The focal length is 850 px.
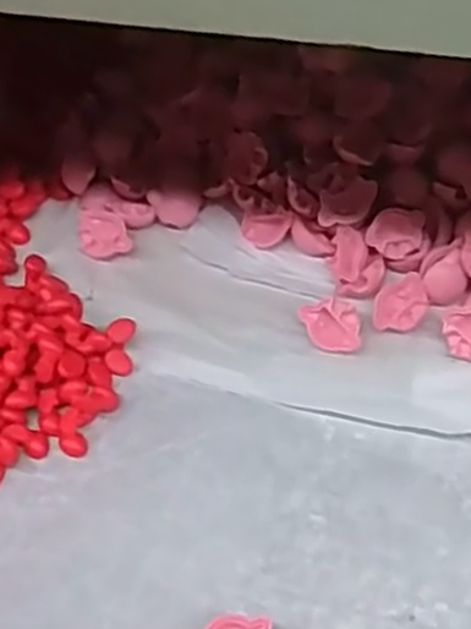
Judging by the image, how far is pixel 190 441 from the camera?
467 millimetres

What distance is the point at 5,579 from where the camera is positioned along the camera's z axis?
43.9cm

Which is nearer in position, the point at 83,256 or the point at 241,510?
the point at 241,510

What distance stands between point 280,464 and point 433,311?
0.119 m

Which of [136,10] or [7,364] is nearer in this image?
[136,10]

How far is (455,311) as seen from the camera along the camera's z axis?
45.9cm

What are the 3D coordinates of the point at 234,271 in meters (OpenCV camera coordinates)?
(0.000, -0.026, 0.516)

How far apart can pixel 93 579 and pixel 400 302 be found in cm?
21.7

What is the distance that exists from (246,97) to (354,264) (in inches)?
5.64

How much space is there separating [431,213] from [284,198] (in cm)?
8.8

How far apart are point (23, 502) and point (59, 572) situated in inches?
1.86

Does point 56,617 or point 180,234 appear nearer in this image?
point 56,617

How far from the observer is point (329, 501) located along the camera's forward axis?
442 mm

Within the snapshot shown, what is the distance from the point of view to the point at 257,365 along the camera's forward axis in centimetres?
48.8

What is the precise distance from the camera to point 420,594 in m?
0.408

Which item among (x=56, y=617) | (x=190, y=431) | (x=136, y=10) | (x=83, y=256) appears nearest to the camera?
(x=136, y=10)

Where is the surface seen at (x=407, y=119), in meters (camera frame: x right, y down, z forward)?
(0.103, -0.117, 0.504)

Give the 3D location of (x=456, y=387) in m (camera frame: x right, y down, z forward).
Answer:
(0.121, 0.040, 0.455)

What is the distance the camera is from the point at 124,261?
0.528 metres

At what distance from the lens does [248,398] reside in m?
0.481

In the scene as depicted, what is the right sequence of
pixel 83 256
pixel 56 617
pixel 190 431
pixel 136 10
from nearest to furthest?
pixel 136 10
pixel 56 617
pixel 190 431
pixel 83 256

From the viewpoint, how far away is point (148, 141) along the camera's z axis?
56.1cm

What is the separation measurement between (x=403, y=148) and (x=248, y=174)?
95 millimetres
